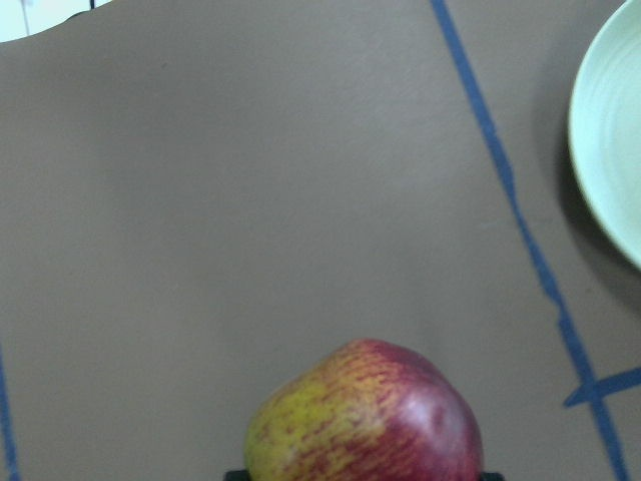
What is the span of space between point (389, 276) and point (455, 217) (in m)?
0.06

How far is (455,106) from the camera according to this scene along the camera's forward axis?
0.33 m

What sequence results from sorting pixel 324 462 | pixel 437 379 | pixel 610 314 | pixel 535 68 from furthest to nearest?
pixel 535 68 → pixel 610 314 → pixel 437 379 → pixel 324 462

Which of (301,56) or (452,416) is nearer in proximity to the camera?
(452,416)

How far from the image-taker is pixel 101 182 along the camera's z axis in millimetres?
365

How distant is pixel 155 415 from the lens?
327 millimetres

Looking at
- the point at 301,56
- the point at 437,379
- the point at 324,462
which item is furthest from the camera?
the point at 301,56

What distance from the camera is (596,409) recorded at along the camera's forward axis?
0.28m

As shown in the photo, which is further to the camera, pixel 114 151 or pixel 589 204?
pixel 114 151

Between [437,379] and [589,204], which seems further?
[589,204]

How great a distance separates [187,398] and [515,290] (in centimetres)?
23.5

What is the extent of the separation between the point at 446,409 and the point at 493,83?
0.829ft

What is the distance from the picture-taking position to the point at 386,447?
0.14 meters

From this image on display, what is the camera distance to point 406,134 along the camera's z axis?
332mm

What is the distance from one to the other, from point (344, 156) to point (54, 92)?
0.829 ft

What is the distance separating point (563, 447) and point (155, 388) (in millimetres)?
272

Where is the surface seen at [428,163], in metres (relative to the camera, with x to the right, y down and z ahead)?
(0.075, -0.053, 0.326)

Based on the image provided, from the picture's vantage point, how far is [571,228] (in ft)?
1.00

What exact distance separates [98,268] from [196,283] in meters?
0.08

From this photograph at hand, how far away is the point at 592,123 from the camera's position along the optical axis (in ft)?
0.97

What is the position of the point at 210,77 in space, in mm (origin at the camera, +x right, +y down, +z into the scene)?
(-87, -127, 365)

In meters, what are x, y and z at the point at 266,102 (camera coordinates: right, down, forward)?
(-0.042, -0.104, 0.353)

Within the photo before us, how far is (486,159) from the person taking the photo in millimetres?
320
